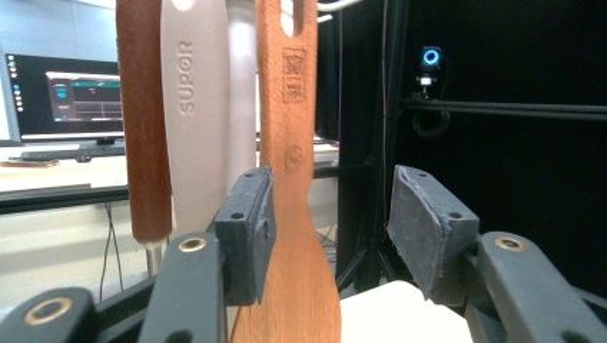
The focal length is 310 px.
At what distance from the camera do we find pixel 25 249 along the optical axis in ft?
3.56

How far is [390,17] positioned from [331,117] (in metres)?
0.84

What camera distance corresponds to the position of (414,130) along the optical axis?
4.520ft

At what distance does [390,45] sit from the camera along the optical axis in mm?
1224

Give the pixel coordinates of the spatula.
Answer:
(289, 143)

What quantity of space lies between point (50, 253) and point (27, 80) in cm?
69.8

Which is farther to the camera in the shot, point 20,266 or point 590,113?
point 20,266

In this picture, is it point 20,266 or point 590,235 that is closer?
point 590,235

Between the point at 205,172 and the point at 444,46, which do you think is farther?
the point at 444,46

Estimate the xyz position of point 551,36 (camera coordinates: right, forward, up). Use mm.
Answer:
(742, 915, 402)

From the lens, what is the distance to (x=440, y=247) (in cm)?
7.1

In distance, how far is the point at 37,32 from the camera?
303.3 centimetres

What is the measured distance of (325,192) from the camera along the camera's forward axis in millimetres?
1804

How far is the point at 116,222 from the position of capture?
121.6 cm

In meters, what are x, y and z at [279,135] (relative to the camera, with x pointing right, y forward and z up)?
(-0.009, 0.126, 0.015)

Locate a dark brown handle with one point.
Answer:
(143, 122)

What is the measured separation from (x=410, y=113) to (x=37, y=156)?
152.6cm

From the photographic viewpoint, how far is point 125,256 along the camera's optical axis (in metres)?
1.26

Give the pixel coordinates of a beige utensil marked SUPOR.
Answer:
(193, 107)

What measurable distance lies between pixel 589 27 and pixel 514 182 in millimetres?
487
